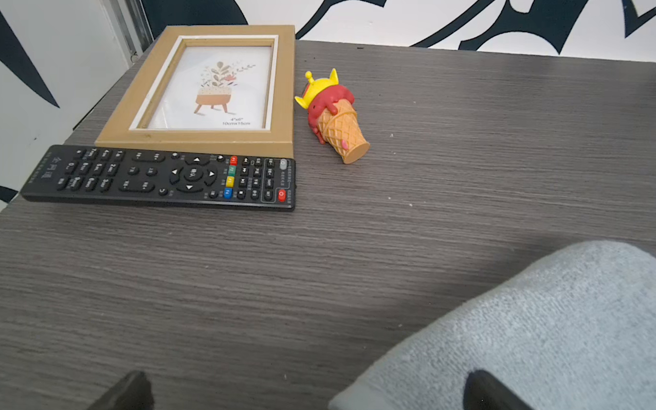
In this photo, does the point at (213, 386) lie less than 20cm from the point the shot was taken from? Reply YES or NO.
YES
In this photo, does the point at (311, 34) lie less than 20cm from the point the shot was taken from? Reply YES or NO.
NO
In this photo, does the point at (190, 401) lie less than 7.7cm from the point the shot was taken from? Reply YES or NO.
NO
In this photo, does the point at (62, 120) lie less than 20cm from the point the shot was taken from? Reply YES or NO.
NO
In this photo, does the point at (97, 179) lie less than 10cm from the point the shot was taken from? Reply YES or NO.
NO
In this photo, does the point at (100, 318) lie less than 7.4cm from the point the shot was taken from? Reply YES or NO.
NO
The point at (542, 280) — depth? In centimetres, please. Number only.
15.3
